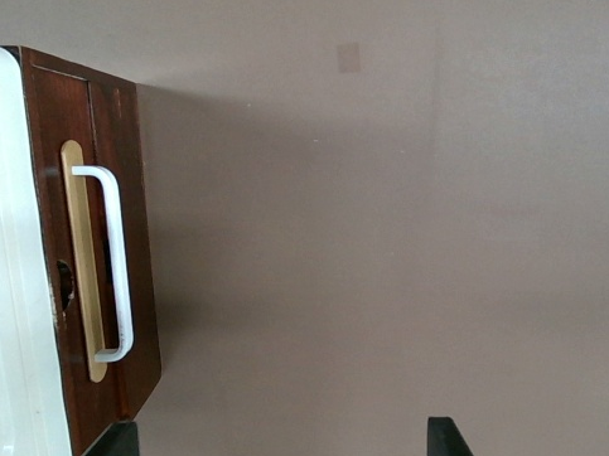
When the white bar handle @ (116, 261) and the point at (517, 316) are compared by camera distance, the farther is the point at (517, 316).
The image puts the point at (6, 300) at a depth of 32.0 cm.
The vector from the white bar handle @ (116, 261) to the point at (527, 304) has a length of 45.1 cm.
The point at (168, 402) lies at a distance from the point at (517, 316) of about 43.9 cm.
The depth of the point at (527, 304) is 56.4 cm.
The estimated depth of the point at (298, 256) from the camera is 56.4 cm.
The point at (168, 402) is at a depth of 60.5 cm.
